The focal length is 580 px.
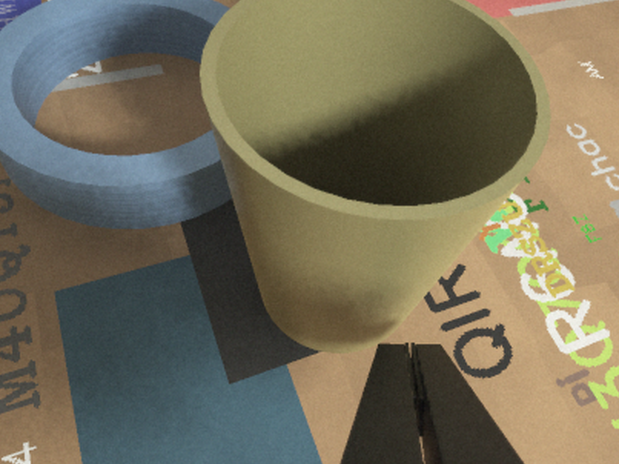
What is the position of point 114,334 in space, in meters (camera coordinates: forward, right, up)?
(0.184, -0.058, -0.030)

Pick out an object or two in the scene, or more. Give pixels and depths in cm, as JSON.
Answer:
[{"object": "cup", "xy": [364, 131], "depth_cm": 17.5}]

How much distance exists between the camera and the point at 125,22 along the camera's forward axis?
0.775 feet

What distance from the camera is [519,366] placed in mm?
184

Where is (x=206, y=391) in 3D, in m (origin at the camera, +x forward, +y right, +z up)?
(0.176, -0.029, -0.046)

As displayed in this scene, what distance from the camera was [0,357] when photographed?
0.178m

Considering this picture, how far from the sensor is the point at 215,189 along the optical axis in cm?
20.2

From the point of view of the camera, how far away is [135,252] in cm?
19.9

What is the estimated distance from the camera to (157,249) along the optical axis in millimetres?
200

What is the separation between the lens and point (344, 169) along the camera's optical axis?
0.618 feet

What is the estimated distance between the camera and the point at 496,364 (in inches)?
7.25
